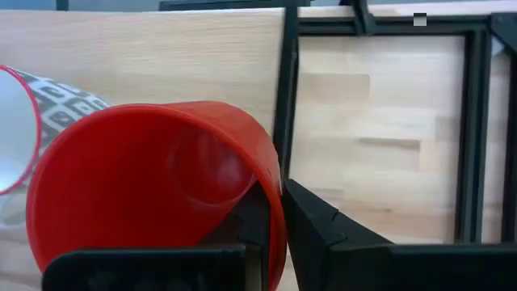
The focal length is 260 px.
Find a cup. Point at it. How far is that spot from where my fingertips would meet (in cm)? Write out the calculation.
Where the fingertips would meet: pixel (282, 190), depth ≈ 10.9 cm
Cup: pixel (149, 169), depth ≈ 14.5 cm
Forward = object depth - fingertip depth = 14.5 - 10.9 = 3.6 cm
Right of the fingertips ≈ -7.0 cm
Down from the fingertips ≈ -0.5 cm
Distance = sqrt(forward^2 + right^2 + down^2) = sqrt(3.6^2 + (-7.0)^2 + (-0.5)^2) = 7.9 cm
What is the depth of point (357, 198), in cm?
37.1
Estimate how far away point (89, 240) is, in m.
0.109
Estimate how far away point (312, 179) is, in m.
0.382
